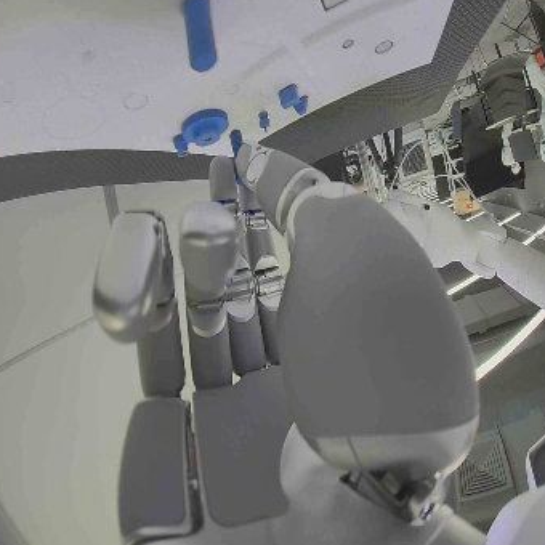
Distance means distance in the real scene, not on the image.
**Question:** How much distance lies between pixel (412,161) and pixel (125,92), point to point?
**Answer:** 283.3 cm

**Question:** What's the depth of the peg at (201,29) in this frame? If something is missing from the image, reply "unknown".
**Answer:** 8.5 cm

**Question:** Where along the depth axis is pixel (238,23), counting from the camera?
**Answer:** 11.7 cm

